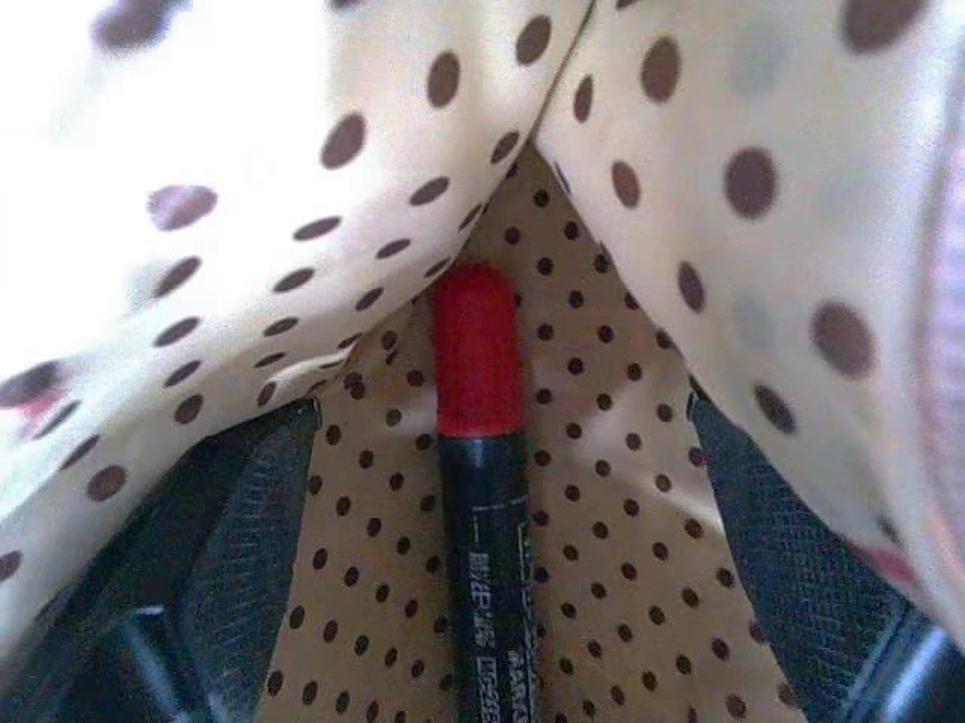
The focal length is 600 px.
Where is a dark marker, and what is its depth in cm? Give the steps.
Pixel: (483, 497)
Endpoints: (443, 496), (527, 492)
Apparent span = √((527 - 443)² + (496 - 492)²) = 84 px
Real span ≈ 1.7 cm
Distance from the camera = focal length · real span / apparent span = 600 · 1.7 / 84 = 12.1 cm
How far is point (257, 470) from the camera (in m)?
0.07
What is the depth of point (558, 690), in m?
0.14
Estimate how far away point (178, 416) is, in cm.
6.8
